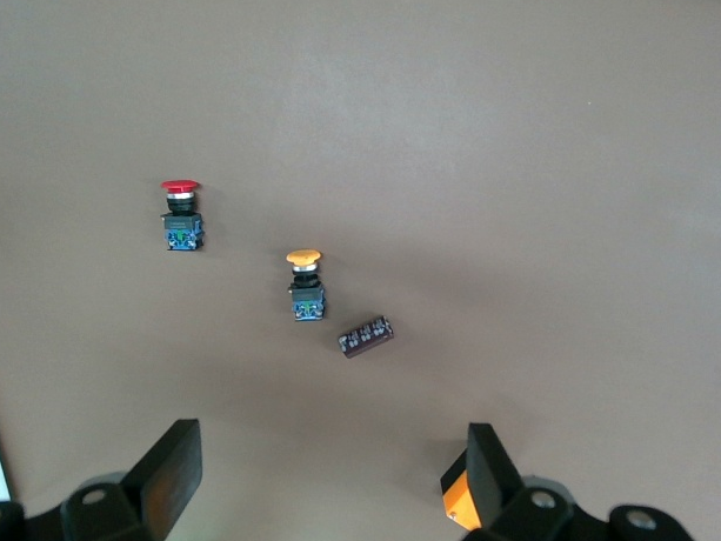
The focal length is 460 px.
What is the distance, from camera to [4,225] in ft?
1.805

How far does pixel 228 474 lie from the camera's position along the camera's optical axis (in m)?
0.613

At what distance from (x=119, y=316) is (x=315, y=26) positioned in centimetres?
41.7

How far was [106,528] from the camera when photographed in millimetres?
98

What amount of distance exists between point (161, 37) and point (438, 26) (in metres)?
0.302

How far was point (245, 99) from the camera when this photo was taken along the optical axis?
1.667 ft

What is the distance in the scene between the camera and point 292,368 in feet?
1.891

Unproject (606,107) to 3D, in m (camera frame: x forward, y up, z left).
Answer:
(0.495, 0.181, -0.273)

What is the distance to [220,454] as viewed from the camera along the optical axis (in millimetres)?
607

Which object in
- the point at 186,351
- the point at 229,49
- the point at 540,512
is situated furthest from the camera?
the point at 186,351

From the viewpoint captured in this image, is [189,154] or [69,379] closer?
[189,154]

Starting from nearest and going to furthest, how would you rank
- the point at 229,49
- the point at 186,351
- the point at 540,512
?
the point at 540,512 < the point at 229,49 < the point at 186,351

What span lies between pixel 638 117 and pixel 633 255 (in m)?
0.158

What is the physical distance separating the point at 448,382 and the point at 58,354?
499 millimetres

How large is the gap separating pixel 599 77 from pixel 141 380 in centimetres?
65.6

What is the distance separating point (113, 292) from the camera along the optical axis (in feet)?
1.849

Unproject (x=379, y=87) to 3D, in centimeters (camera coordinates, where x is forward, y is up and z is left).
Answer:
(50.0, 20.2, -2.1)

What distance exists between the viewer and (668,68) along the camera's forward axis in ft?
1.589

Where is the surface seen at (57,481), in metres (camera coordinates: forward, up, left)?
(0.626, -0.289, 0.415)

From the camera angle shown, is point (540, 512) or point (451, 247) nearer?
point (540, 512)

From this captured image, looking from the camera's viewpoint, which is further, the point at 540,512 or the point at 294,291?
the point at 294,291

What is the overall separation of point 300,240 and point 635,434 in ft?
1.626

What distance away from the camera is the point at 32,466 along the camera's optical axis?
0.623 meters
